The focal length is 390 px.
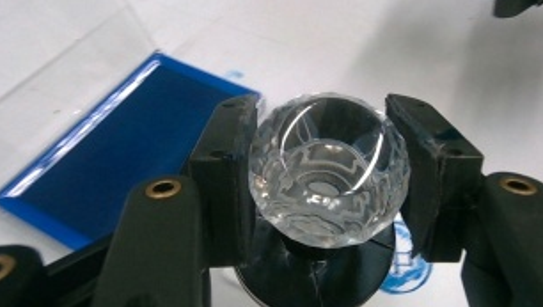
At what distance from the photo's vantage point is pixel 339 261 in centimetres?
10.7

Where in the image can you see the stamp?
(327, 173)

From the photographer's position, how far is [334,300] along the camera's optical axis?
103mm

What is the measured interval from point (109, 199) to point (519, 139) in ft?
0.84

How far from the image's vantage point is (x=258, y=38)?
0.31 m

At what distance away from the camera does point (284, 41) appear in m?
0.30

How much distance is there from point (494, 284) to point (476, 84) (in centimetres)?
24.6

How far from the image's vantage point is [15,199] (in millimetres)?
209

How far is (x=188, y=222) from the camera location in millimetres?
69

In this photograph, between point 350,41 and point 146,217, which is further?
point 350,41

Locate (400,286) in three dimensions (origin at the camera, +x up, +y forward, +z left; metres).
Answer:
(-0.068, 0.192, -0.066)

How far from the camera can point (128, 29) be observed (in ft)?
1.03

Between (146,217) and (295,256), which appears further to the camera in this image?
(295,256)

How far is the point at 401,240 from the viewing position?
20.6 centimetres

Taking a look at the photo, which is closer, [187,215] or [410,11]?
[187,215]

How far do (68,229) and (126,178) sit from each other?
0.04 metres

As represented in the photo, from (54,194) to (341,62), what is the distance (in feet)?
0.67

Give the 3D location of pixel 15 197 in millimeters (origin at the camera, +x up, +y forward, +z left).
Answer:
(-23, 209, 132)
